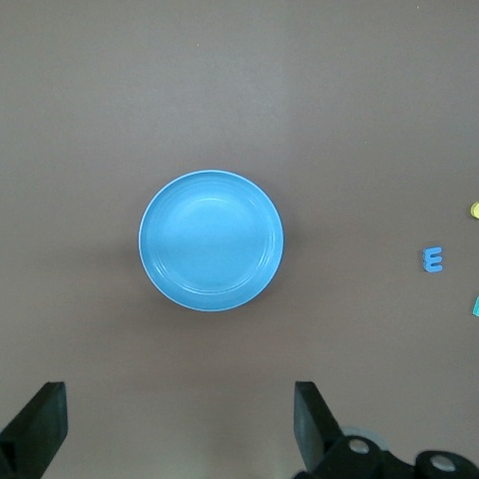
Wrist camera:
> Do you need to move left to be aligned with the blue plate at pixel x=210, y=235? Yes or no?
No
> If the hand keeps moving straight where it points, how far until the fingertips are level with the blue plate in centimeters? Round it.
Approx. 39 cm
> What is the up/down distance the TCP must travel in the tool frame to align with the blue plate in centimeters? Round it.
Up by 4 cm
